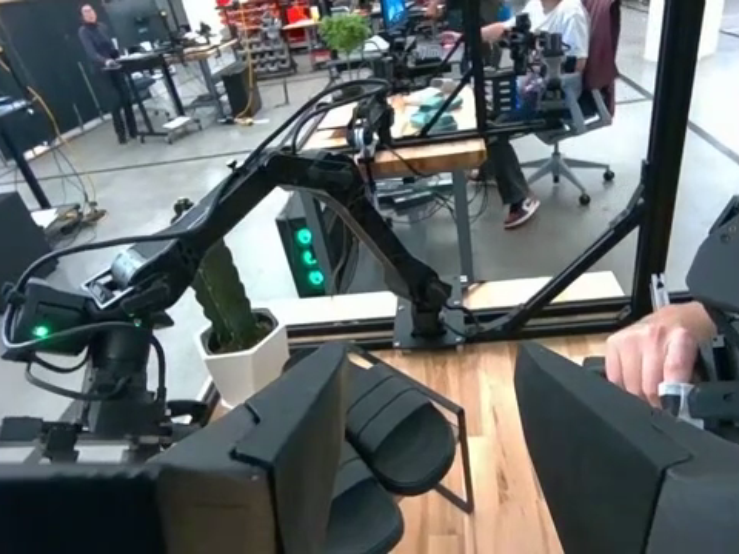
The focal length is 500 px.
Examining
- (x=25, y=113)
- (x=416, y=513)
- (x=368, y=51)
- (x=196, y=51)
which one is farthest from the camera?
(x=196, y=51)

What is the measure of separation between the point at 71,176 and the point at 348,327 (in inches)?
200.48

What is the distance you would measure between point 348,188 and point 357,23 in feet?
7.265

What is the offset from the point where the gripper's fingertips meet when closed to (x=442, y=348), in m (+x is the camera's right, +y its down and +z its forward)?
(0.115, 0.107, 0.773)

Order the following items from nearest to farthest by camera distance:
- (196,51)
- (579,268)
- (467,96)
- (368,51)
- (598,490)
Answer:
(598,490) → (579,268) → (467,96) → (368,51) → (196,51)

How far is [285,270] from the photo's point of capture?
10.146 ft

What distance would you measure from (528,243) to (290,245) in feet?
4.391

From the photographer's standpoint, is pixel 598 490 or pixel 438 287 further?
pixel 438 287

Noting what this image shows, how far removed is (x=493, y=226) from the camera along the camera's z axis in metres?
3.049

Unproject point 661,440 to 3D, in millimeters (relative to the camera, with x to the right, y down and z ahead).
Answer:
(38, 21, 62)

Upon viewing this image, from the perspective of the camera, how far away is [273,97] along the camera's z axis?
643.2cm

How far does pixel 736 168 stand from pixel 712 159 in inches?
8.12

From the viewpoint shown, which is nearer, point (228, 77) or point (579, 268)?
point (579, 268)

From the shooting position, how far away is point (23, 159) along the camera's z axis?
4088 mm

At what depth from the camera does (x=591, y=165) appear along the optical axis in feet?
10.806

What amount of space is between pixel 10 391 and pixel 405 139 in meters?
2.280

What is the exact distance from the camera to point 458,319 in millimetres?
904

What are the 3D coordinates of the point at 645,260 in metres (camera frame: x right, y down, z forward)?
(0.434, -0.025, 0.758)

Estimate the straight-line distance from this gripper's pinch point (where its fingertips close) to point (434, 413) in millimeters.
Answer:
435

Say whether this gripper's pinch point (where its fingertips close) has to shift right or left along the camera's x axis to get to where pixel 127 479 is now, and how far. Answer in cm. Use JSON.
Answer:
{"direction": "left", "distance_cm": 3.3}

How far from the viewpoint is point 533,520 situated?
1.935 ft

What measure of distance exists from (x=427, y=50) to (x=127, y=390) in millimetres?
2553

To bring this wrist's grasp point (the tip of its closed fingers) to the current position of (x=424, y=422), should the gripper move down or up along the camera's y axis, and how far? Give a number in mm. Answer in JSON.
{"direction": "down", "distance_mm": 130}

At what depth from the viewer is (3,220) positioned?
3.276 metres

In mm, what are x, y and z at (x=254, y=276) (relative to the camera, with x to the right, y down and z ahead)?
(-695, -4, 3089)

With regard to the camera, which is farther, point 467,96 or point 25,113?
point 25,113

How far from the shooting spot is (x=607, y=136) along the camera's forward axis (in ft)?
12.901
